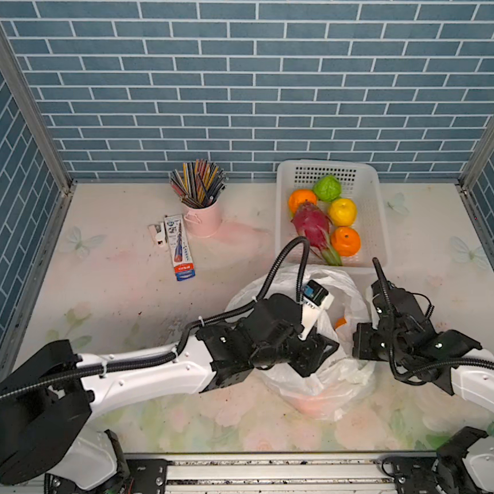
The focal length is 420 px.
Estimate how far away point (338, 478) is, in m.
0.767
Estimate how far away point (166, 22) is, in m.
0.912
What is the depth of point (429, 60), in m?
0.988
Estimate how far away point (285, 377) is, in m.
0.748
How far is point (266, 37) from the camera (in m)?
0.932
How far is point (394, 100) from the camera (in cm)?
106.4
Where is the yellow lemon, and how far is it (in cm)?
(342, 210), 108.0 cm
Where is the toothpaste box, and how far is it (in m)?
(178, 242), 1.079 m
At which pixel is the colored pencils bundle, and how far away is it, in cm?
(197, 183), 105.5 cm
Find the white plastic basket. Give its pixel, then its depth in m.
(360, 182), 1.161 m
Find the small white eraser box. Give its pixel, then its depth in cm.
(158, 235), 108.2 cm
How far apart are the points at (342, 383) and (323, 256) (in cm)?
32.5
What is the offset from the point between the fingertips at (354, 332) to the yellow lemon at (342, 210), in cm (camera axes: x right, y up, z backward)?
2.1, 25.5, -21.1
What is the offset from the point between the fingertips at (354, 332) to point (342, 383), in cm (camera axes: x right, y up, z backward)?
-4.0, -7.8, 6.9
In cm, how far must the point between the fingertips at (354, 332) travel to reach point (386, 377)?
11.8
